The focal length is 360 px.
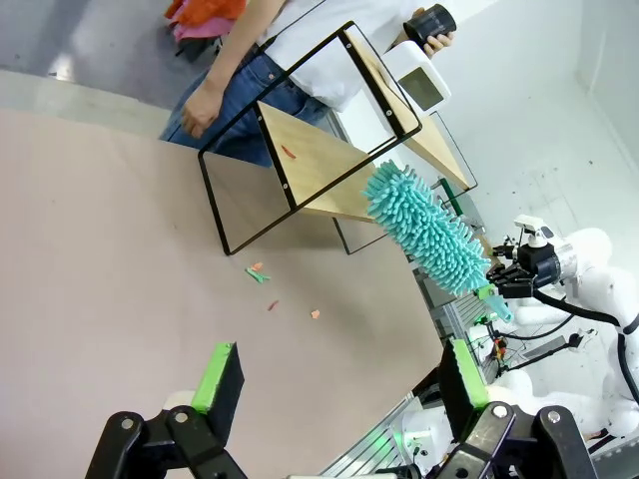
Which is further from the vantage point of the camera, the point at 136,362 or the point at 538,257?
the point at 538,257

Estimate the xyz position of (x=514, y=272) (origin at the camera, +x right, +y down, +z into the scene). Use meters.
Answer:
(0.381, 0.055, 0.636)

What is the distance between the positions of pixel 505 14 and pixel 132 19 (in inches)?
99.19

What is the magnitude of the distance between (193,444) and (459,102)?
3339mm

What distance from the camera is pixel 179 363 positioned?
16.56 inches

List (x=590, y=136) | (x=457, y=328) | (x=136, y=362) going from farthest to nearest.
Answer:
(x=590, y=136)
(x=457, y=328)
(x=136, y=362)

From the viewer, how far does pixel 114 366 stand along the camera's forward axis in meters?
0.349

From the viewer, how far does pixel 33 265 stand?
316 millimetres

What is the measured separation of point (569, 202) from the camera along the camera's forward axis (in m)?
2.874

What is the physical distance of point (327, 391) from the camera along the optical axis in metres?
0.613

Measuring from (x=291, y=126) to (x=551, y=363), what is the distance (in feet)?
12.007

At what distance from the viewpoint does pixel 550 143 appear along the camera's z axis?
2995 mm

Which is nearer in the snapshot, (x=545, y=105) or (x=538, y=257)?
(x=538, y=257)

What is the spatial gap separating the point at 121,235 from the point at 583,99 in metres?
4.024

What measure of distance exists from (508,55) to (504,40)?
210mm

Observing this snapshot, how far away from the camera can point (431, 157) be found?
1.652 feet

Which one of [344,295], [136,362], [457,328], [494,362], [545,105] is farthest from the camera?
[545,105]

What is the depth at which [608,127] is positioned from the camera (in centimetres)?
260.3

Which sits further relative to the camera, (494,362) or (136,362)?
(494,362)

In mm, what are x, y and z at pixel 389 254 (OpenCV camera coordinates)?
(220, 32, 1117)

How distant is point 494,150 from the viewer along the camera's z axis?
335.1 centimetres

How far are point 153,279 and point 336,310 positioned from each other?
41.1 cm

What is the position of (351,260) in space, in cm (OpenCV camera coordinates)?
(8.2, 4.0, 90.4)
